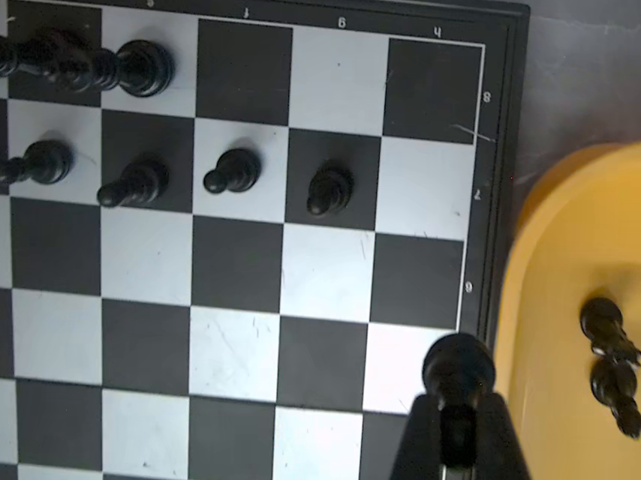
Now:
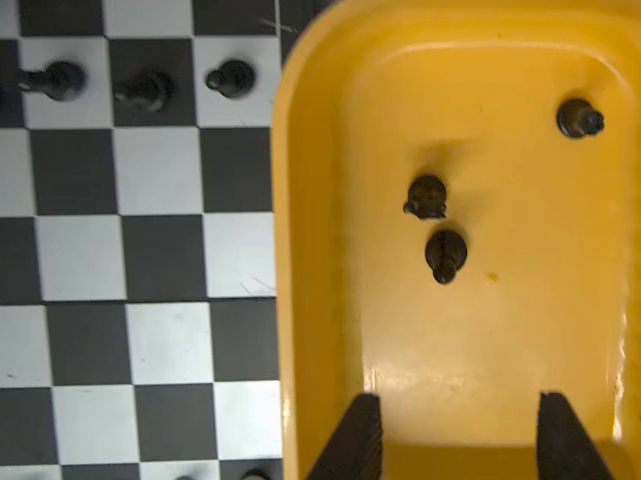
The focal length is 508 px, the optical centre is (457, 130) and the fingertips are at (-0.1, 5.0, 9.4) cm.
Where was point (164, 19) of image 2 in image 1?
[353, 114]
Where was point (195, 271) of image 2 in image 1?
[352, 381]
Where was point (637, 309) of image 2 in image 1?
out of view
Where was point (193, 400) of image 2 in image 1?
out of view
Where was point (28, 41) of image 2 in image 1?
[204, 122]
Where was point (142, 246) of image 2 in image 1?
[299, 349]
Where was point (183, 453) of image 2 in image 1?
out of view
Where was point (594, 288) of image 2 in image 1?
out of view
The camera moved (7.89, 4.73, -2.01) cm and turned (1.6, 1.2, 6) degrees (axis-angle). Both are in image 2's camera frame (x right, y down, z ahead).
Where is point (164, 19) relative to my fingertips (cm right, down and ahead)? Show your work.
Same point in image 1: (353, 114)
Lens distortion: small
With the camera's turn undone = (353, 114) rotated by (-1.6, -1.2, -6) degrees = (342, 140)
Shift in x = 342 - 164 = 178 px
Pixels from centre = 342 - 457 = -115 px
Depth = (focal length × move right - pixels from centre × move ahead) / shift = (508 × 7.89 - (-115) × (-2.01)) / 178 = (4008.12 - 231.15) / 178 = 3776.97 / 178 = 21.2 cm
Right of the camera ≈ -12.2 cm
Down from the camera ≈ -4.3 cm
Offset = (right, down, depth) - fingertips = (-12.2, -4.3, 21.2) - (-0.1, 5.0, 9.4) = (-12.1, -9.3, 11.8) cm
Between the fingers? no
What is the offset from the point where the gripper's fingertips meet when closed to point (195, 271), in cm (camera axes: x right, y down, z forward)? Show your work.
Same point in image 1: (352, 381)
Lens distortion: small
With the camera's turn undone = (352, 381) rotated by (-1.6, -1.2, -6) degrees = (367, 410)
Shift in x = 367 - 195 = 172 px
Pixels from centre = 367 - 457 = -90 px
Depth = (focal length × move right - pixels from centre × move ahead) / shift = (508 × 7.89 - (-90) × (-2.01)) / 172 = (4008.12 - 180.9) / 172 = 3827.22 / 172 = 22.3 cm
Right of the camera ≈ -11.5 cm
Down from the camera ≈ 5.8 cm
Offset = (right, down, depth) - fingertips = (-11.5, 5.8, 22.3) - (-0.1, 5.0, 9.4) = (-11.4, 0.8, 12.9) cm
Between the fingers? no
